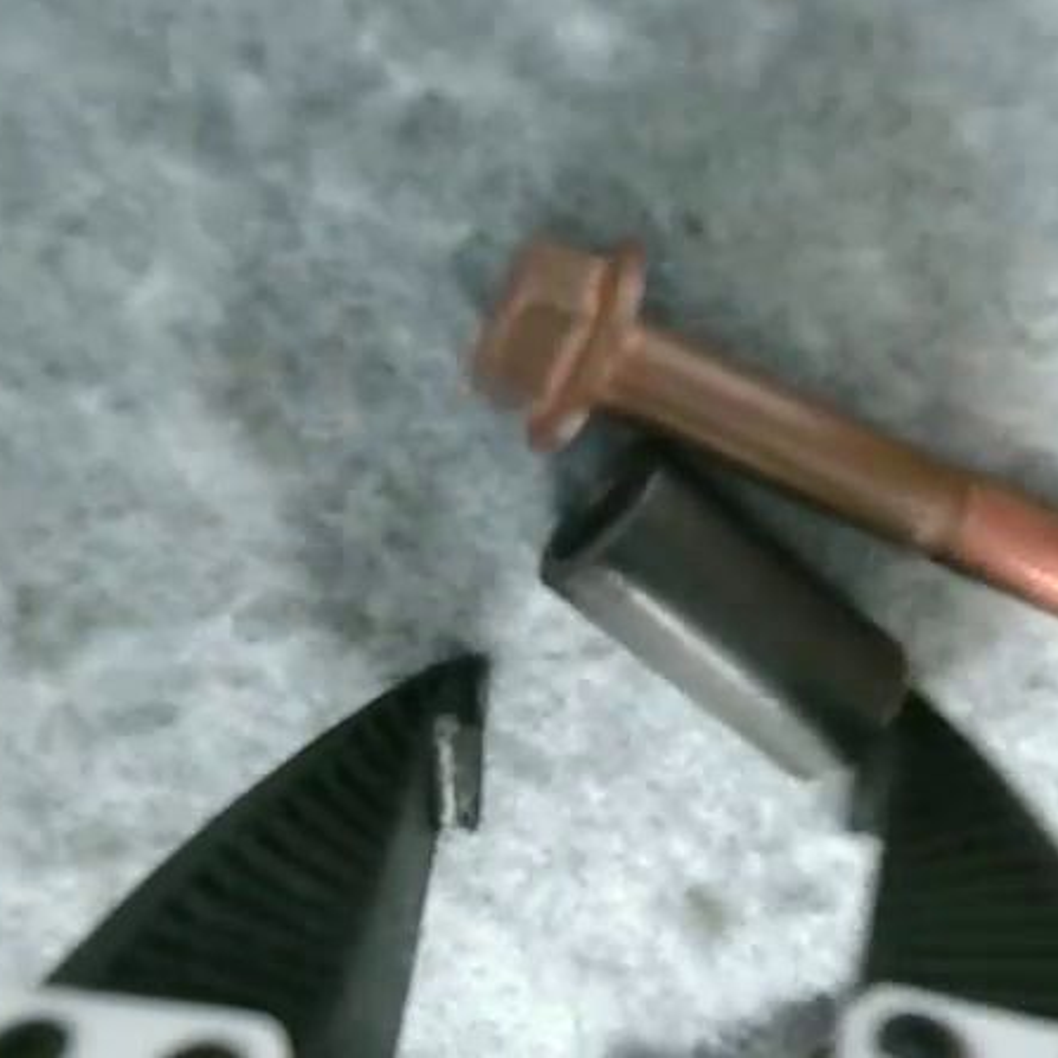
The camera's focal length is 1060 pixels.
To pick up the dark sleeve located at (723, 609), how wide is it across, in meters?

About 0.016 meters

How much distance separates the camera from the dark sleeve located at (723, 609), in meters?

About 0.095 meters

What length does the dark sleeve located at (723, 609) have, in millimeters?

About 36 millimeters

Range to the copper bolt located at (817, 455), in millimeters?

About 92 millimeters

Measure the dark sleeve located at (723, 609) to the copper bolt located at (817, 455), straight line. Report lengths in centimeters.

About 1.6 centimeters

